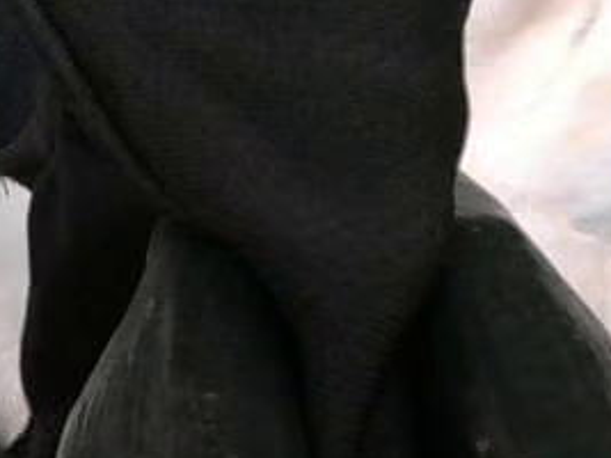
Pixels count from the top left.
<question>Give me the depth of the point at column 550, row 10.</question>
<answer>915 mm</answer>
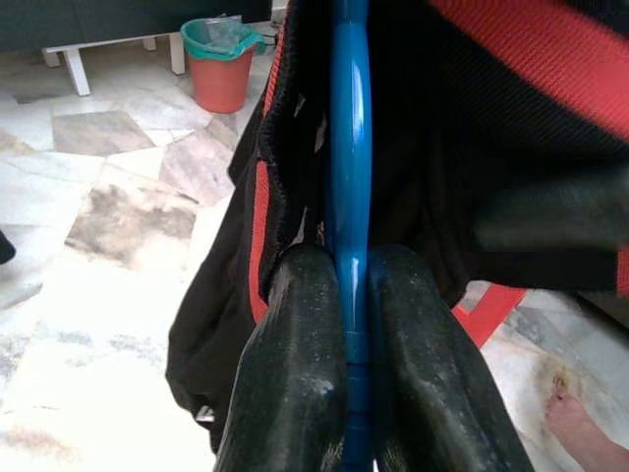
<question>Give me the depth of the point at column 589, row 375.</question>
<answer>1071 mm</answer>
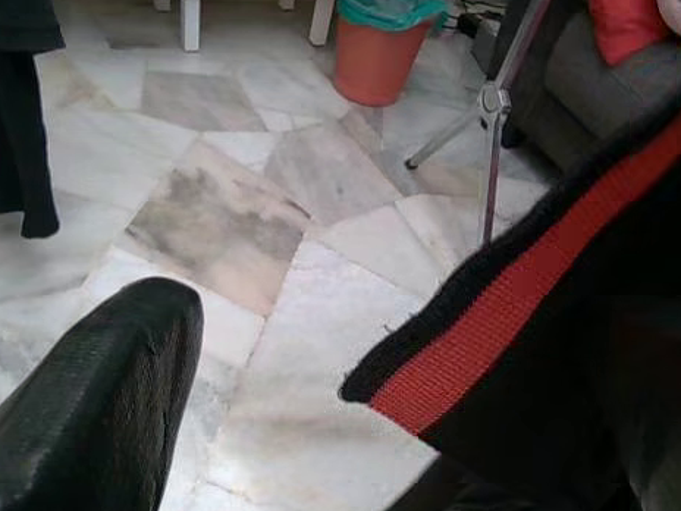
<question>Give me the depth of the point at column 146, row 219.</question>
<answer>1092 mm</answer>
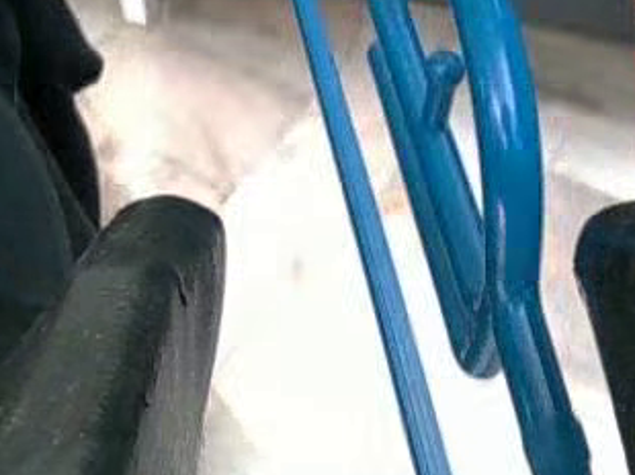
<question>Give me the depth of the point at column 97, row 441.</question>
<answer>60 mm</answer>
